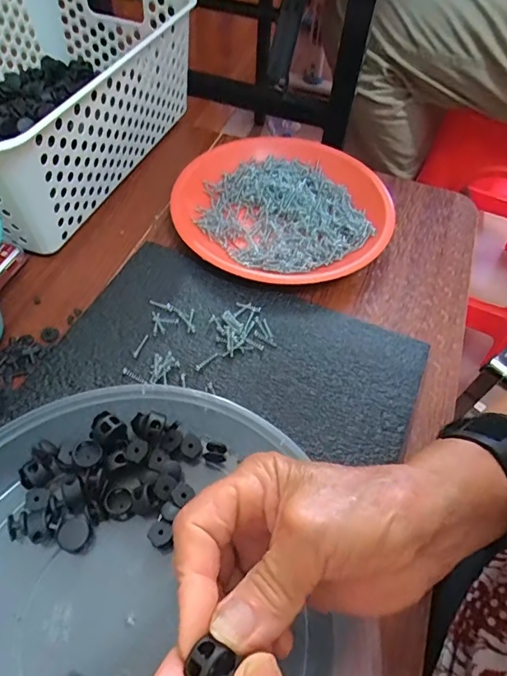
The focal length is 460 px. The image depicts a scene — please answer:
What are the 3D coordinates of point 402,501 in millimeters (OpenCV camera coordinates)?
(61, 67, 186)

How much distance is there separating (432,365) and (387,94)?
0.478 metres

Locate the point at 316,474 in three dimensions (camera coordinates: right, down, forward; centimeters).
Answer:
(2.7, 5.9, 19.7)

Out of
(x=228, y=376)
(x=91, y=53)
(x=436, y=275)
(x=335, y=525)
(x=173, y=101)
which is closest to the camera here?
(x=335, y=525)

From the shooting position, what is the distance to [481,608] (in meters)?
0.293

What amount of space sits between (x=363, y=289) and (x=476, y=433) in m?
0.178

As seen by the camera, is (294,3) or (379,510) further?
(294,3)

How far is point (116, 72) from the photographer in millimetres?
370

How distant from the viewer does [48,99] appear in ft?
1.314

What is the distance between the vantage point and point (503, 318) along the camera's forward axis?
34.22 inches

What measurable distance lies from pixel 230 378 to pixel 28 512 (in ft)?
0.482

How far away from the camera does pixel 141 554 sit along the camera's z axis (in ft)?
0.845

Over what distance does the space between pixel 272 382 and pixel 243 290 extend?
0.283 feet

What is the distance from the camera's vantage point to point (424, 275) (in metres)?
0.401

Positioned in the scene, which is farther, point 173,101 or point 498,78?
point 498,78

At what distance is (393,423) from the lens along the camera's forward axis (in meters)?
0.306

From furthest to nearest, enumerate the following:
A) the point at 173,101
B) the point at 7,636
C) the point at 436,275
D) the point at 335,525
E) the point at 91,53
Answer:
the point at 91,53 > the point at 173,101 > the point at 436,275 > the point at 7,636 > the point at 335,525

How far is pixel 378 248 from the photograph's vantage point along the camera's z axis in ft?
1.265

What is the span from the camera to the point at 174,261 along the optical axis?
1.265 feet

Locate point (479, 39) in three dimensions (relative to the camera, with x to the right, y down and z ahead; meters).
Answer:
(0.271, -0.358, 0.548)

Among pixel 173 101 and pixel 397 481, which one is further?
pixel 173 101

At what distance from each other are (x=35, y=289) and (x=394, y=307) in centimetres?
29.6

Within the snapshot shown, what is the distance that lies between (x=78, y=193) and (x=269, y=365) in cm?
22.0
